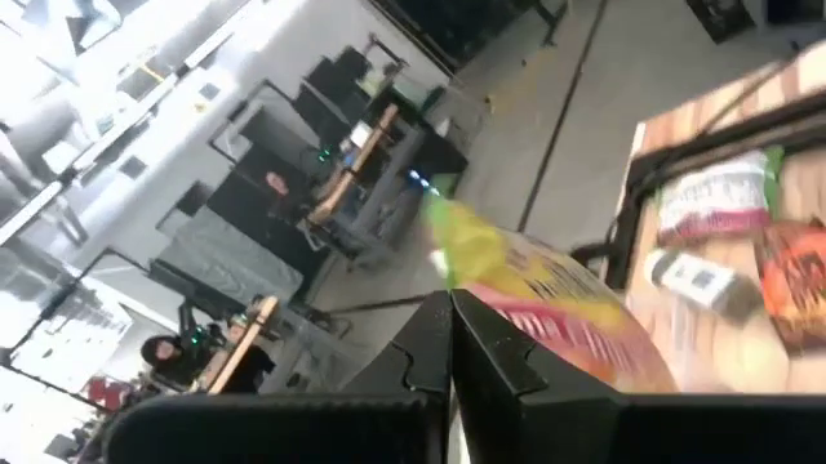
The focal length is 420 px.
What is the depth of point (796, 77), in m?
0.539
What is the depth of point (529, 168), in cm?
281.3
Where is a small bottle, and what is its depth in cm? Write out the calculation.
Pixel: (718, 290)
Endpoints: (693, 306), (710, 262)
Span in pixels = √((710 − 693)² + (306 − 262)²) = 47 px
Real span ≈ 5.0 cm
Distance from the camera = focal length × real span ÷ span in pixels = 420 × 5.0 ÷ 47 = 44.7 cm
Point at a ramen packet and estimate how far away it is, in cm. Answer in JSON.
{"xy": [718, 201], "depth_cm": 48.0}
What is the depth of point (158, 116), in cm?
370.6
